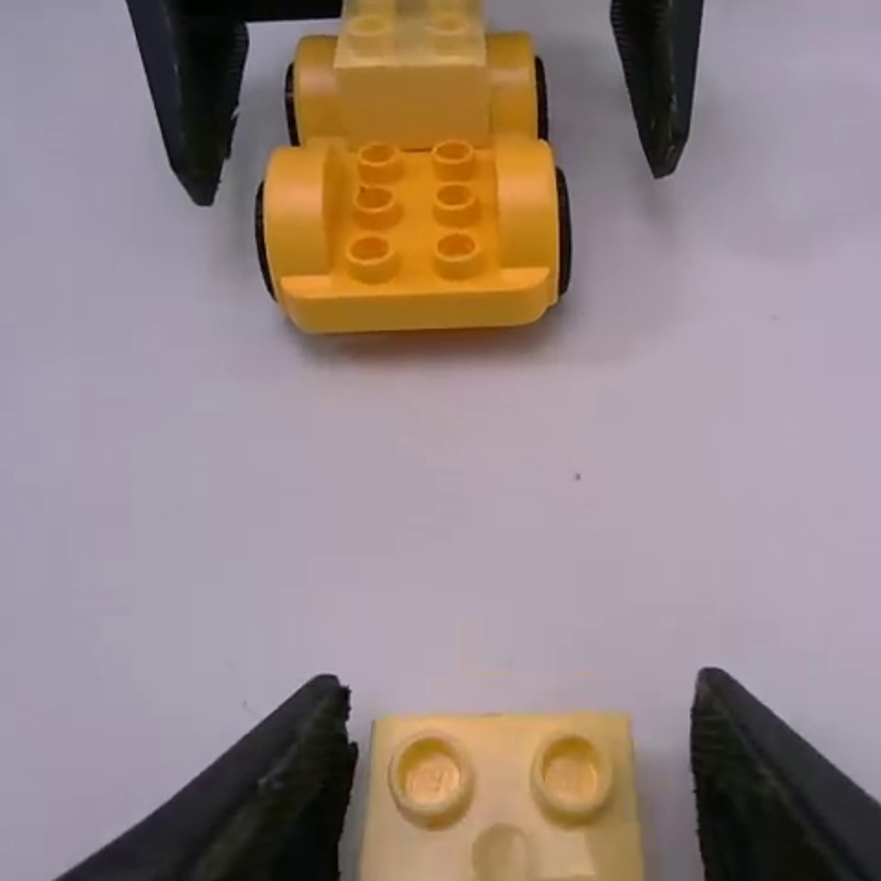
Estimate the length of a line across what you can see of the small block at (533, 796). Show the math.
Actual size ≈ 3.1 cm
Edge pixels: (368, 796), (635, 796)
Size in the image = 635 - 368 = 267 px
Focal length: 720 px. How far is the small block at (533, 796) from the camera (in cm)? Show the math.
Depth = focal length * actual size / size in the image = 720 * 3.1 / 267 = 8.4 cm
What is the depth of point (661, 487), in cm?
13.2
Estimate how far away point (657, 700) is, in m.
0.11
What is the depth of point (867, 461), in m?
0.14
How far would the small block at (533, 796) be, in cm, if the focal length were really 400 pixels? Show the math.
Depth = focal length * actual size / size in the image = 400 * 3.1 / 267 = 4.6 cm
